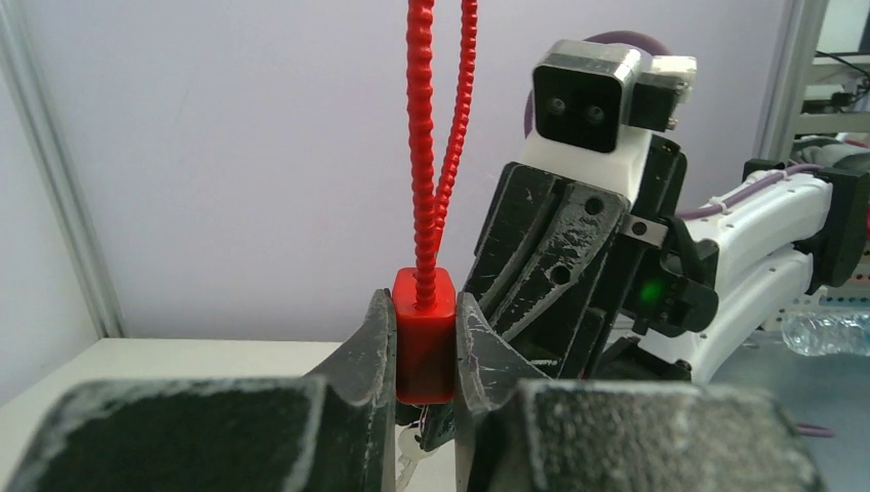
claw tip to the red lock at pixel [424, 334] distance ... 3.4 cm
